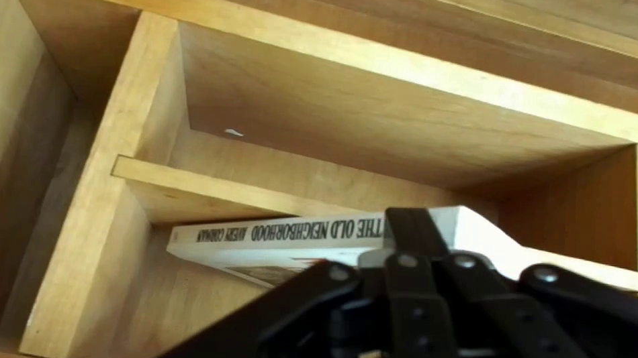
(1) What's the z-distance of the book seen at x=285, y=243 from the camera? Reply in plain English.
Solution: 22.1 cm.
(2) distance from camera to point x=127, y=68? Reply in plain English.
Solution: Point x=127, y=68 sits about 22.5 cm away.
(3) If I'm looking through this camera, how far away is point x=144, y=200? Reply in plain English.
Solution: Somewhere near 24.3 cm.
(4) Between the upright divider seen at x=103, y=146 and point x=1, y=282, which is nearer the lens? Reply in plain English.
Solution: Going with the upright divider seen at x=103, y=146.
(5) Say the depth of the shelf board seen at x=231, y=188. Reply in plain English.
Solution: Its depth is about 22.5 cm.
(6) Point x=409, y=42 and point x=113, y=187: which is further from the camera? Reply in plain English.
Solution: It would be point x=409, y=42.
